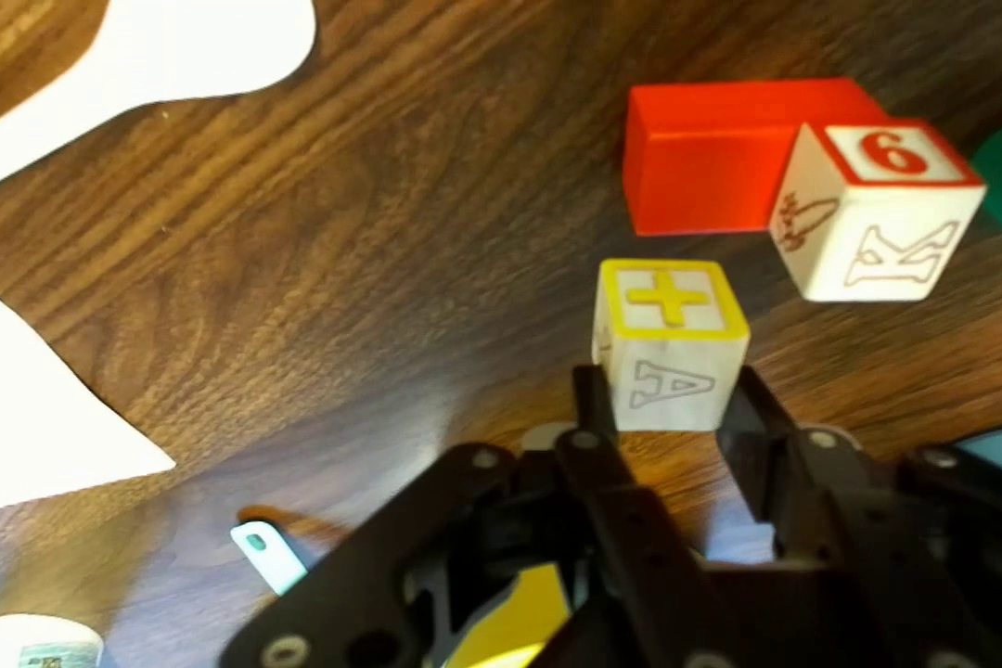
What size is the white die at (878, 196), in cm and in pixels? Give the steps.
Physical span ≈ 3.9 cm
Endpoints: (878, 126), (878, 300)
Span in pixels = 300 - 126 = 174 px
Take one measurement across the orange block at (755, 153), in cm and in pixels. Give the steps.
Physical span ≈ 3.8 cm
Endpoints: (753, 81), (758, 230)
Span in pixels = √((758 - 753)² + (230 - 81)²) = 149 px
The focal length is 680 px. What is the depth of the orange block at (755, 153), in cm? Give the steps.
Depth = focal length · physical span / span in pixels = 680 · 3.8 / 149 = 17.3 cm
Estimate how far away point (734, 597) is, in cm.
8.9
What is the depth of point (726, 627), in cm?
7.4
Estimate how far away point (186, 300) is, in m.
0.220
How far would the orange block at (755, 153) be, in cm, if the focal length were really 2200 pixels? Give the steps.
Depth = focal length · physical span / span in pixels = 2200 · 3.8 / 149 = 56.1 cm
